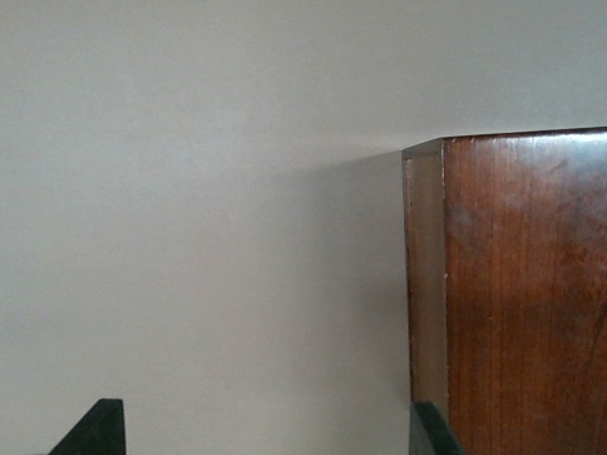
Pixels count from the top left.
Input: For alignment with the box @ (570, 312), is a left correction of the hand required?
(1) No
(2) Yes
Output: (1)
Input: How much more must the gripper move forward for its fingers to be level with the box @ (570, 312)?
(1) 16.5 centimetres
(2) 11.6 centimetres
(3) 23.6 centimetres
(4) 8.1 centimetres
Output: (3)
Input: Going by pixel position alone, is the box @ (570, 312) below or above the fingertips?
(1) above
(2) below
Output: (1)
